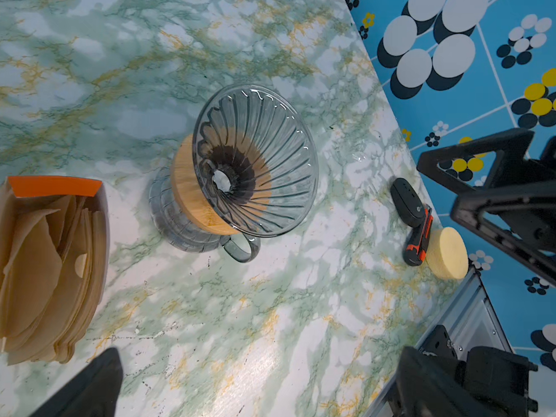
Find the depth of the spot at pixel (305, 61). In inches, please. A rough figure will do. Approximately 21in.
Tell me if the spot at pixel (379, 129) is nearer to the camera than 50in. Yep.
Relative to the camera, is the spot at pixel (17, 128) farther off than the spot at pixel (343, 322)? Nope.
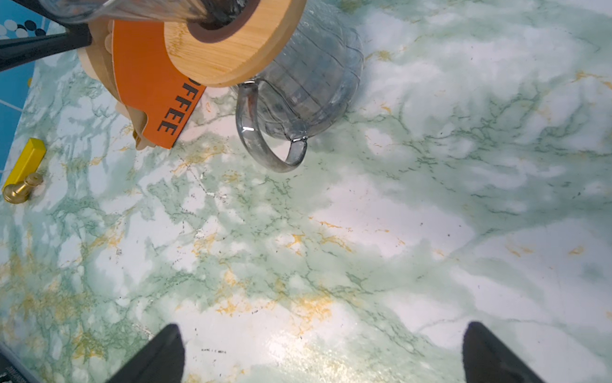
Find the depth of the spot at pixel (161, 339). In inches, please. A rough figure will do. Approximately 4in.
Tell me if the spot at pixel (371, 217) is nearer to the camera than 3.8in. Nope.
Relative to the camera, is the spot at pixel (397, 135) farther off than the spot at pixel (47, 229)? Nope.
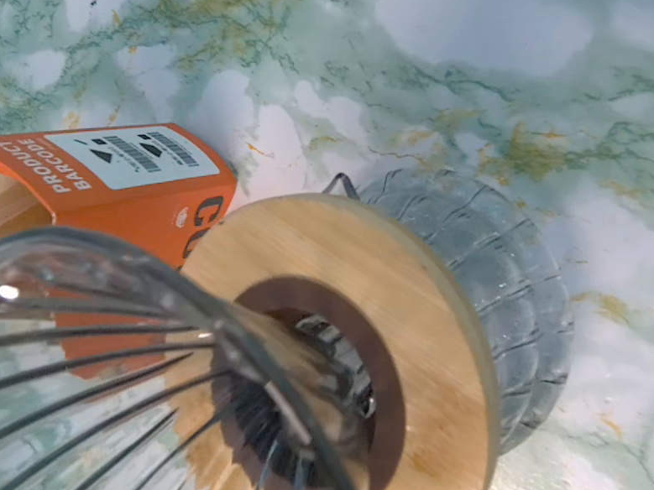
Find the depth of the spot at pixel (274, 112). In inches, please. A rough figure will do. Approximately 11in.
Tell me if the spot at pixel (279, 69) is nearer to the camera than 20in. Yep.
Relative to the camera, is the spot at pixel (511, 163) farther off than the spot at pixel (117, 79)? Nope.
